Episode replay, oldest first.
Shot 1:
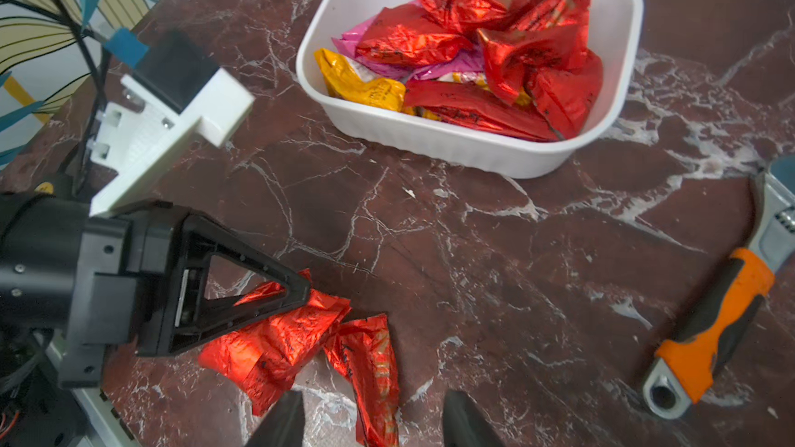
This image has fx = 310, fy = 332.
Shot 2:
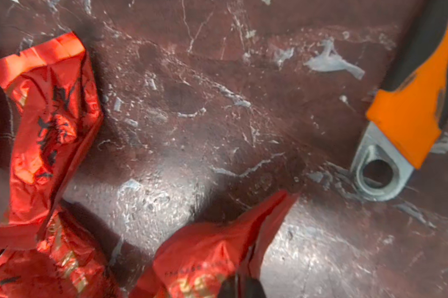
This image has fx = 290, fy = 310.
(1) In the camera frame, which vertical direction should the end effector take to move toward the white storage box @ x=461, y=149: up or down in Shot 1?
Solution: up
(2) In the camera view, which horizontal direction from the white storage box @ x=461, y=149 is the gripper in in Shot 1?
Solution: left
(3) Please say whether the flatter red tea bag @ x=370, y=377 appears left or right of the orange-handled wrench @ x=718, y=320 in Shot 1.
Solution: left
